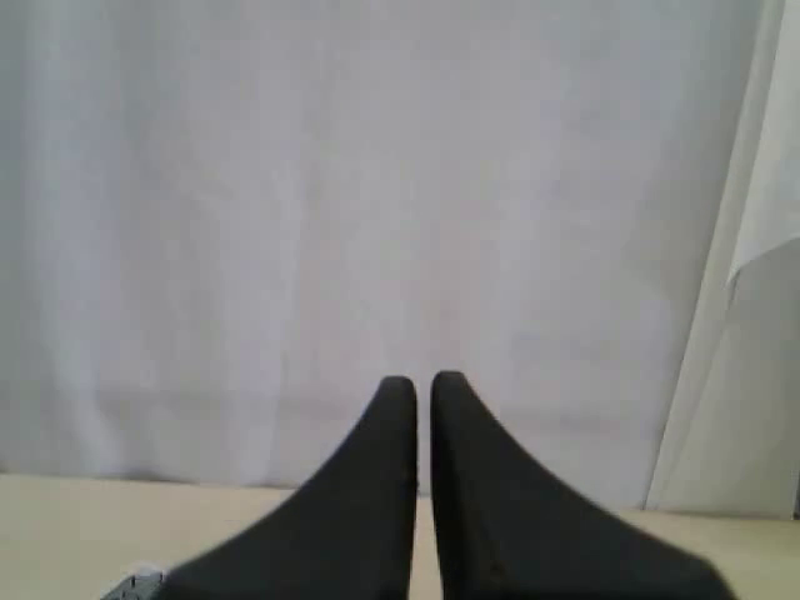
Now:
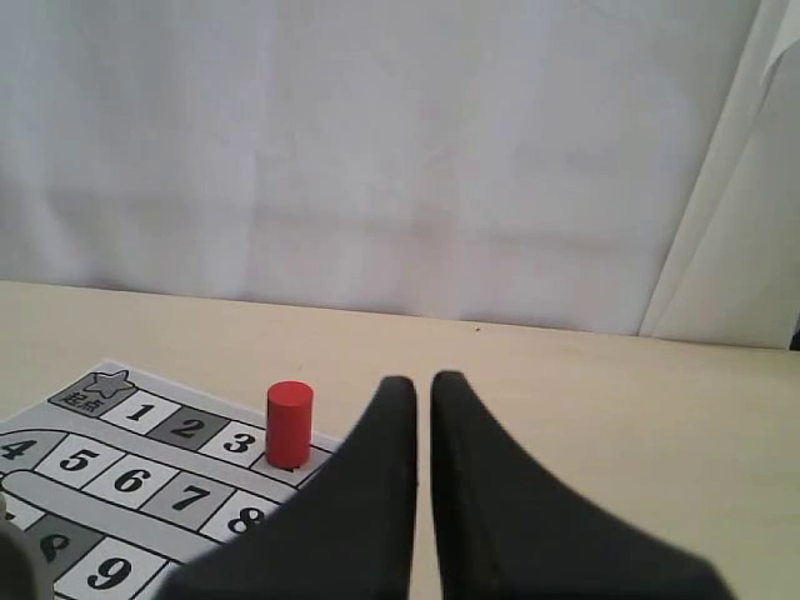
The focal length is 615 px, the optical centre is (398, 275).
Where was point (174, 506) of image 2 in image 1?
out of view
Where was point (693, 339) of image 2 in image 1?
[698, 513]
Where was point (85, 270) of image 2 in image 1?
[123, 463]
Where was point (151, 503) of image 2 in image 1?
out of view
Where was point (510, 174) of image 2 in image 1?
[509, 364]
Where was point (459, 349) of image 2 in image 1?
hidden
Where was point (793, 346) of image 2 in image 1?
[795, 516]
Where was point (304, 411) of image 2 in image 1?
out of view
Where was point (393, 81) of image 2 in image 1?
[400, 290]
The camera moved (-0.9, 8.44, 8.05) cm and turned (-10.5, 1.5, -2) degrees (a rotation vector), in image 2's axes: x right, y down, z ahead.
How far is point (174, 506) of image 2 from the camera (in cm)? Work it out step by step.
In image 1: out of view, so can't triangulate
Estimated depth: about 41.5 cm
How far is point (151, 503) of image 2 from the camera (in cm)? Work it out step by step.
In image 1: out of view, so can't triangulate
Estimated depth: about 41.7 cm
